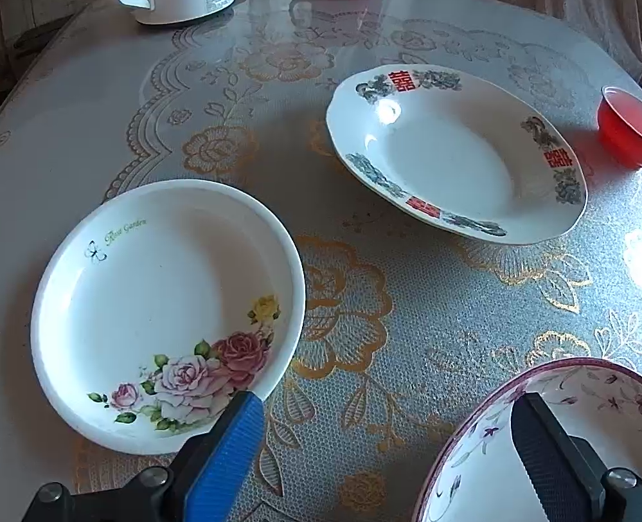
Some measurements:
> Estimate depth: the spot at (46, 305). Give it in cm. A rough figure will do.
18 centimeters
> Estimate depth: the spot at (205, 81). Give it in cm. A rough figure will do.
33 centimeters
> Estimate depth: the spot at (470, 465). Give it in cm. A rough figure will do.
16 centimeters
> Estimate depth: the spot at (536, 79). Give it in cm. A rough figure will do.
41 centimeters
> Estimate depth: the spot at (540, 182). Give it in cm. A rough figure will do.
26 centimeters
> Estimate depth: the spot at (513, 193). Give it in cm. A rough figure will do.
27 centimeters
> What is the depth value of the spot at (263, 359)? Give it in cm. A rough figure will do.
19 centimeters
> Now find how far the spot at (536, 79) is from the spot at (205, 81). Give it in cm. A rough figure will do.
39 centimeters
